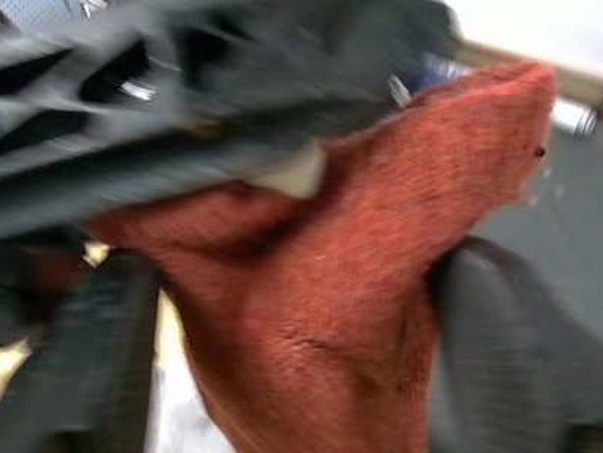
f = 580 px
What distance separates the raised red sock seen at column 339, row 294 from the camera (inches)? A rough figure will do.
3 inches
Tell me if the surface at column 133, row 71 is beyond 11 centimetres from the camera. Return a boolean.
false
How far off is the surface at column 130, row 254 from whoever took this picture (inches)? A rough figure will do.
4 inches
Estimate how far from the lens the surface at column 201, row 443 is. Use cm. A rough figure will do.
33 centimetres
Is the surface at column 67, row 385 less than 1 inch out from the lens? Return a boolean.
false
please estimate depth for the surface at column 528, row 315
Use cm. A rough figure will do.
7 centimetres
